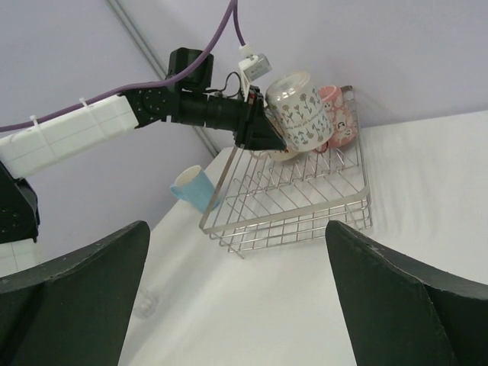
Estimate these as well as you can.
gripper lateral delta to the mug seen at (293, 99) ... right: 8.7cm
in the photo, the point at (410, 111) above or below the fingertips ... above
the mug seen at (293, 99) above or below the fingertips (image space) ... above
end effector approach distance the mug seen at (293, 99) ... 34.2cm
